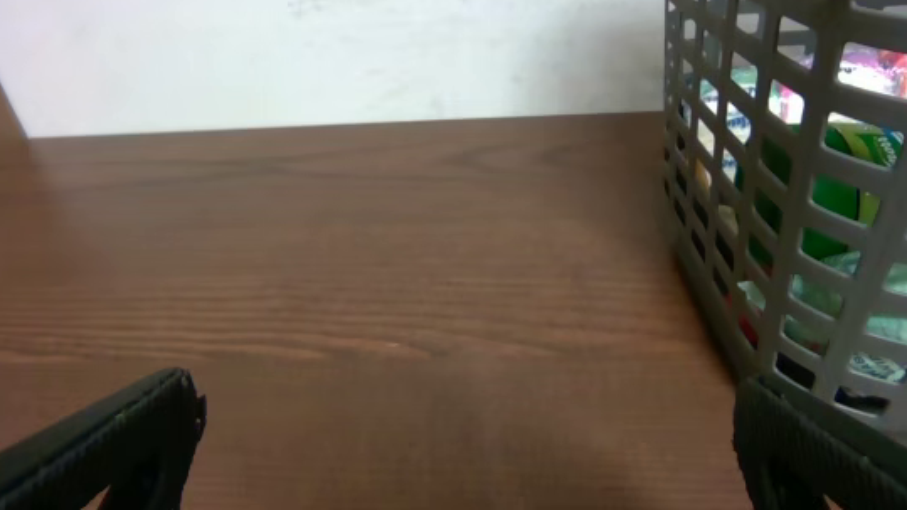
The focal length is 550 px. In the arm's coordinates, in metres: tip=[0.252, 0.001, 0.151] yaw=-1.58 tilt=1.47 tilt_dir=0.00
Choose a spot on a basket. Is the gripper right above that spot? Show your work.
Basket: pixel (835, 14)
Where the gripper would land: below the image
Error right in the image ≈ 0.111 m
Error up in the image ≈ 0.102 m
Image right, in the arm's axes = (cos(yaw), sin(yaw)) = (cos(-1.58), sin(-1.58)) = (-0.009, -1.000)
Image up, in the arm's axes = (-sin(yaw), cos(yaw)) = (1.000, -0.009)
Move = error right × image right + error up × image up = 0.111 × (-0.009, -1.000) + 0.102 × (1.000, -0.009) = (0.101, -0.112) m
Target = tip + move = (0.252, 0.001) + (0.101, -0.112) = (0.353, -0.111) m
Distance to move = √(0.101² + (-0.112)²) = 0.151 m
Lined up (within 0.02 m)? 0.151 ≥ 0.02, so no
